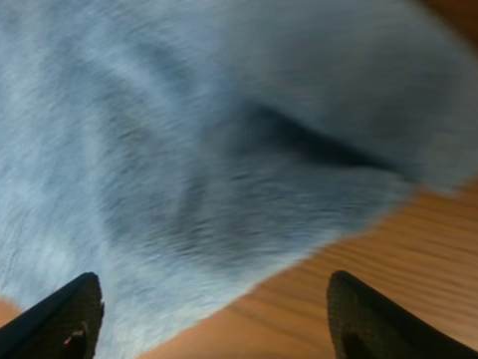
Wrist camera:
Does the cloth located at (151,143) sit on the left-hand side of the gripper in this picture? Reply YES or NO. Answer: YES
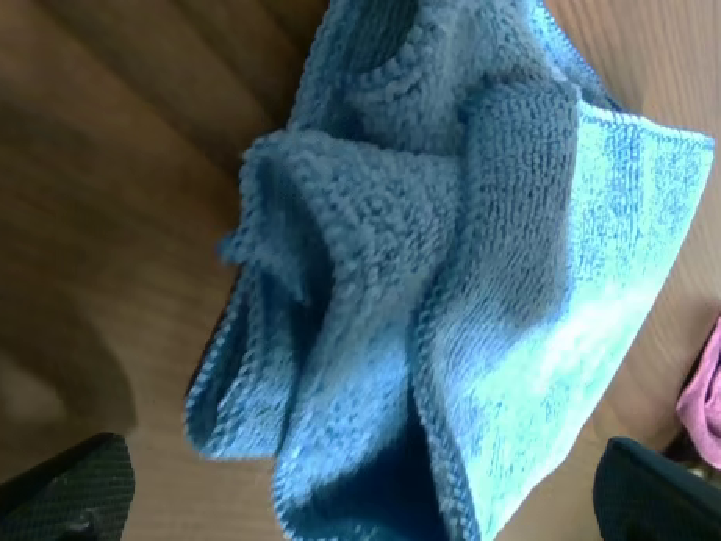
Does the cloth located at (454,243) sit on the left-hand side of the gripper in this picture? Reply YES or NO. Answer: NO
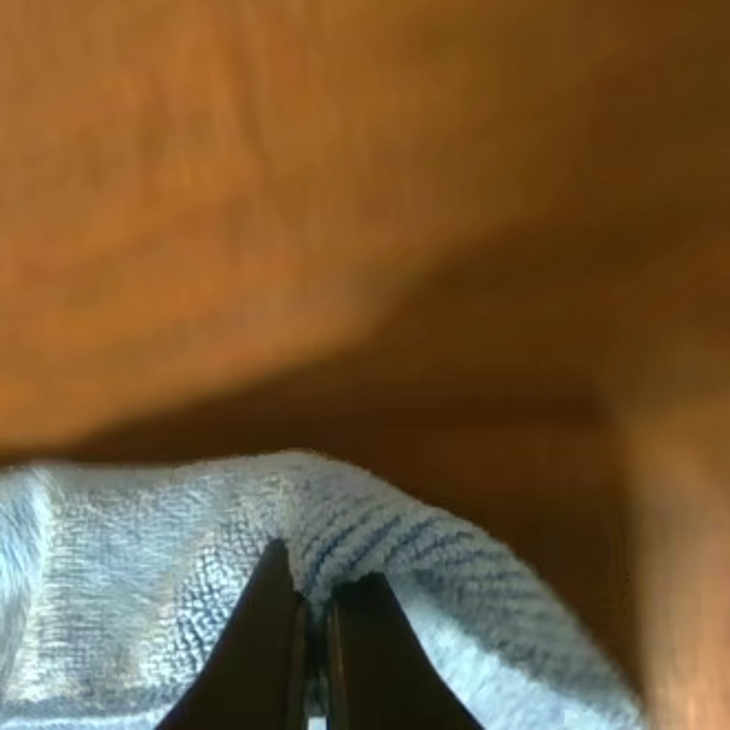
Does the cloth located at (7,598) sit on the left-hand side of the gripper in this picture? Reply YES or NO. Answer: YES
